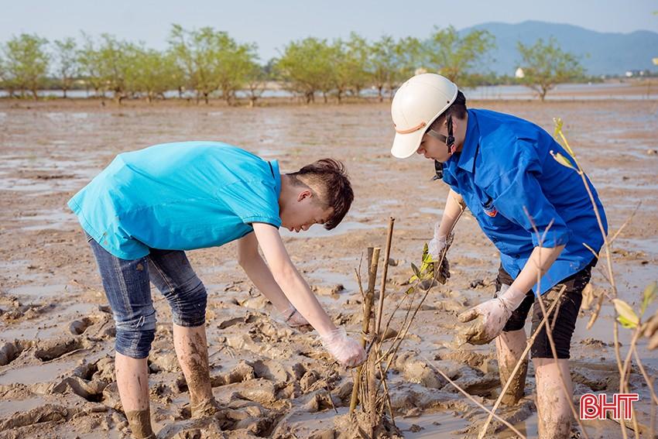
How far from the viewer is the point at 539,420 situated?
9.12 ft

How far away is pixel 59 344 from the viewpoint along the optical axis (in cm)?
405

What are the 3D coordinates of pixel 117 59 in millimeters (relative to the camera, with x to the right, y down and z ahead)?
(-12532, -9485, 38844)

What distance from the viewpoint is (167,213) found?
2.64 metres

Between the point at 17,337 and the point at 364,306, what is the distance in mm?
2548

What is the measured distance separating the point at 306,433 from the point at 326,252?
10.1ft

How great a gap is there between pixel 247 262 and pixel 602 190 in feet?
22.7

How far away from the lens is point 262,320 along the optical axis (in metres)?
4.50

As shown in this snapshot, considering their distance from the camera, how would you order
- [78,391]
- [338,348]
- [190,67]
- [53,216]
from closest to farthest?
1. [338,348]
2. [78,391]
3. [53,216]
4. [190,67]

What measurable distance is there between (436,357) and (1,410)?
2408 millimetres

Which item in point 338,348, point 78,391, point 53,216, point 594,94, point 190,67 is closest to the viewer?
point 338,348

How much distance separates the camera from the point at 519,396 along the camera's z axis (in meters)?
3.45

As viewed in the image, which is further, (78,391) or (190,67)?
(190,67)

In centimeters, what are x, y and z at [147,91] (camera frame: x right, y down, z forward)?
(-1078, -758, 3897)

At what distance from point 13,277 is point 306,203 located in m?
3.73

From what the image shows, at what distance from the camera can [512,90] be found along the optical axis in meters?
69.8

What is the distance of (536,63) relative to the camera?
3972cm

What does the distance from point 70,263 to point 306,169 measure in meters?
3.80

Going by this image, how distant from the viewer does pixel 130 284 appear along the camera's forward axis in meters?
2.73

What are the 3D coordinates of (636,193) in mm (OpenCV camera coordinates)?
(4052, -336, 8641)

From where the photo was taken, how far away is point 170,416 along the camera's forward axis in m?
3.27

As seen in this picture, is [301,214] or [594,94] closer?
[301,214]
